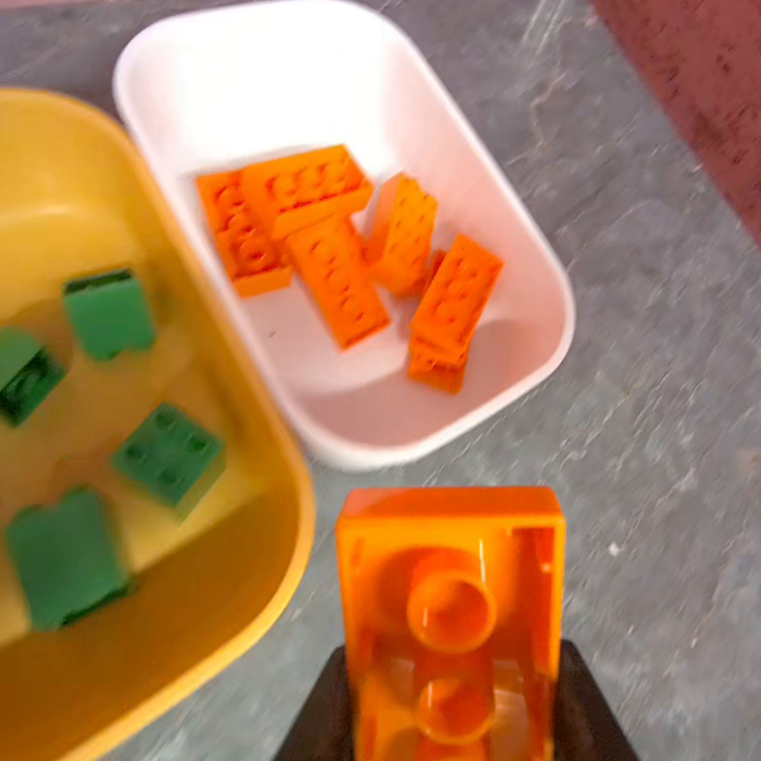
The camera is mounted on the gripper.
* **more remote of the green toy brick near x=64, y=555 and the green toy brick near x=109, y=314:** the green toy brick near x=109, y=314
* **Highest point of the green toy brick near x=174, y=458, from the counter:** 4.5 cm
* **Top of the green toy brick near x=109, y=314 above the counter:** 3.5 cm
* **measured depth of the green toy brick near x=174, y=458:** 22.4 cm
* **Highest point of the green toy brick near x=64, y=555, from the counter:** 3.6 cm
